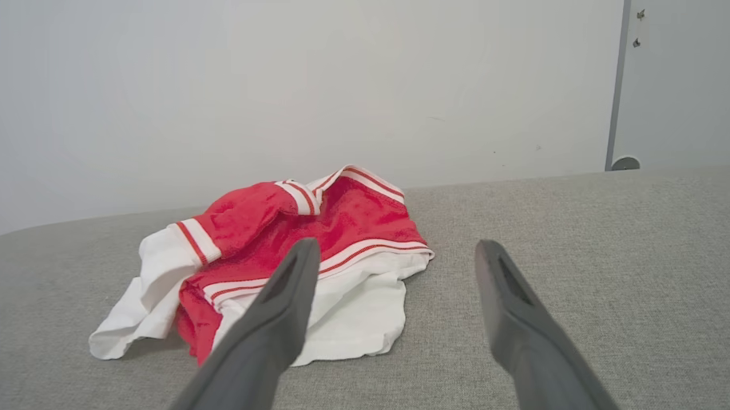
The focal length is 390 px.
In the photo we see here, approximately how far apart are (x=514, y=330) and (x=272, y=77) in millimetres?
585

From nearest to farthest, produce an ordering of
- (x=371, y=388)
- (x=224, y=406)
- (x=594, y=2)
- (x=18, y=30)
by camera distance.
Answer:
(x=224, y=406), (x=371, y=388), (x=594, y=2), (x=18, y=30)

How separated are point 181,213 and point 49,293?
6.06 inches

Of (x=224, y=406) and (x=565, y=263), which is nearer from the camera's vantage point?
(x=224, y=406)

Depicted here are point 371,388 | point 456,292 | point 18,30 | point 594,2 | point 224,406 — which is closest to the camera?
point 224,406

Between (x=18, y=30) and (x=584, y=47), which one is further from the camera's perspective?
(x=18, y=30)

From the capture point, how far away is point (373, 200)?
375 mm

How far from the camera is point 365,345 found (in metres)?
0.253

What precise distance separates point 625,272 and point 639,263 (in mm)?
16

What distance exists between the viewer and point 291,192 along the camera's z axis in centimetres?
31.4

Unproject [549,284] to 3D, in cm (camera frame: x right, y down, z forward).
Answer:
(12.7, 5.5, 27.0)

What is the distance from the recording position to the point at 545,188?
394mm

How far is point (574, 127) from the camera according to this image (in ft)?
1.850

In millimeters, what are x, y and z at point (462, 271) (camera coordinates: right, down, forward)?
(73, 50, 297)

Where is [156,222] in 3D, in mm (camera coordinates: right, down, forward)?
(-248, 20, 493)

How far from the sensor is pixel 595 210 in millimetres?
338

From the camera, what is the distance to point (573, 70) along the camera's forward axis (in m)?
0.528

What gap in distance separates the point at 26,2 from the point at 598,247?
821mm

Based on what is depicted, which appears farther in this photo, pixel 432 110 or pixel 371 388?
pixel 432 110

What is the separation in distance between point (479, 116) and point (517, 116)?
55 millimetres

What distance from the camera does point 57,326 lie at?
0.340 m

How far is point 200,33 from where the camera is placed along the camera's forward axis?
0.581 meters

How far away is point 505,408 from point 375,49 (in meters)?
0.481
